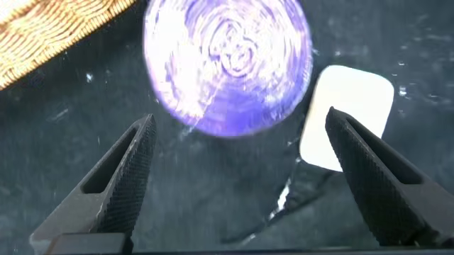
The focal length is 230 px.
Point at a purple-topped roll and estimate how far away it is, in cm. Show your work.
Position in the image: (228, 46)
Opposite edges: (148, 68), (311, 68)
Size in the image = 311 − 148 = 163 px
True size ≈ 5.9 cm
Depth = focal length × true size ÷ size in the image = 230 × 5.9 ÷ 163 = 8.3 cm
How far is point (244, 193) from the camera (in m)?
0.210
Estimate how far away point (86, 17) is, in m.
0.157
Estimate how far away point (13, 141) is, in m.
0.184
